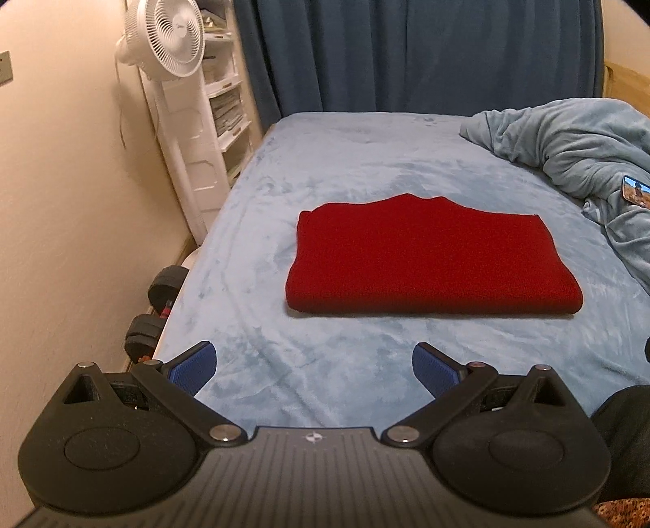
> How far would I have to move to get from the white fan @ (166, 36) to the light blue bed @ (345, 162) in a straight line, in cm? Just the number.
66.3
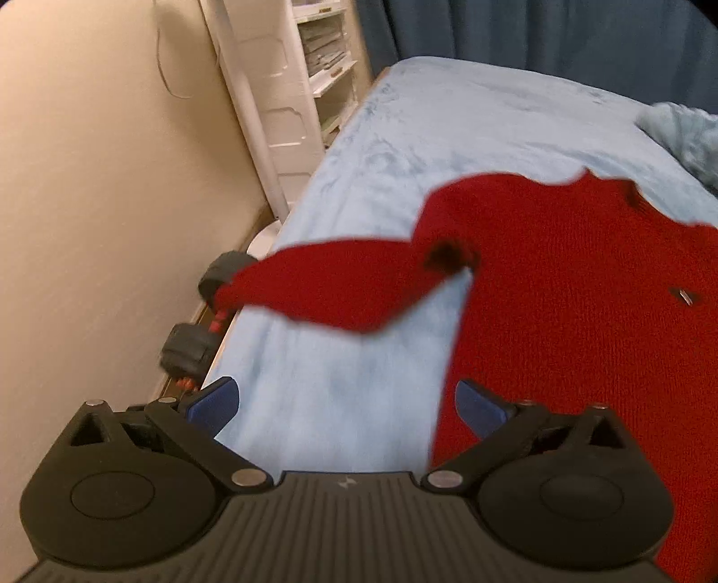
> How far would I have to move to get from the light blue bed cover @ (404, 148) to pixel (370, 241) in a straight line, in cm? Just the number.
25.6
